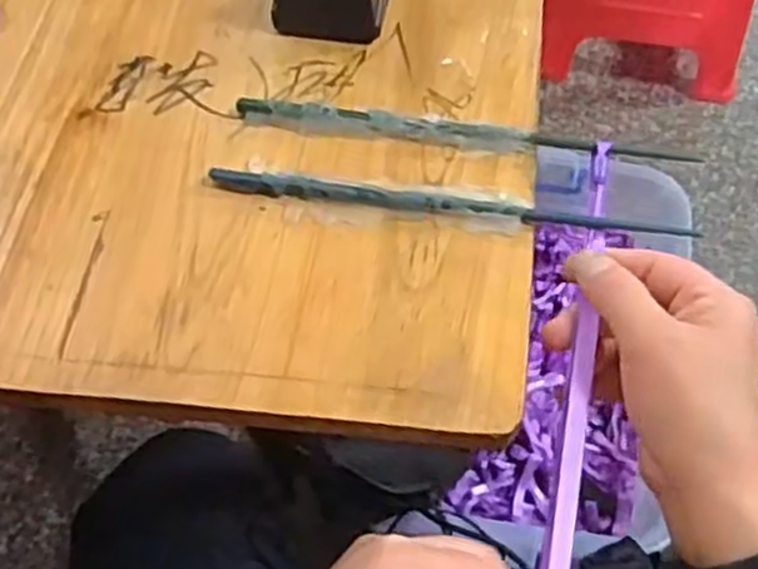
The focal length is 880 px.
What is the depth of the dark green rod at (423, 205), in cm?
42.9
